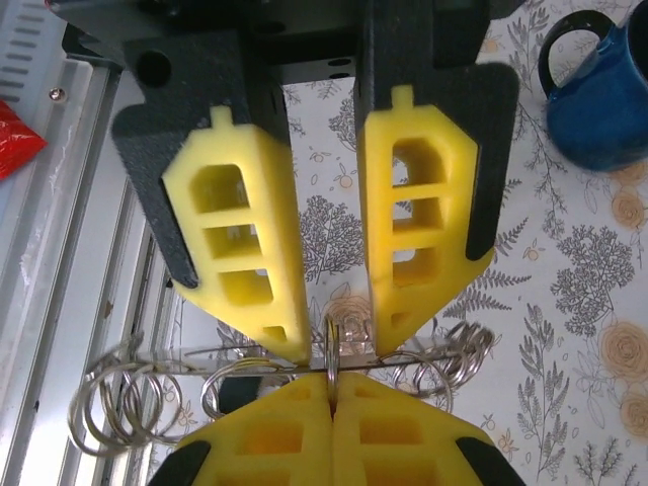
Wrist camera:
1. Aligning with the dark blue mug. Lateral correction? Vertical correction? A rough figure will do. Use a full sentence.
To point right at the dark blue mug, I need to shift 178 mm right and 40 mm up.
2. How far must you still advance to be level with the dark blue mug? A rough figure will do. Use a full sentence.
The gripper's remaining advance to be level with the dark blue mug is 197 mm.
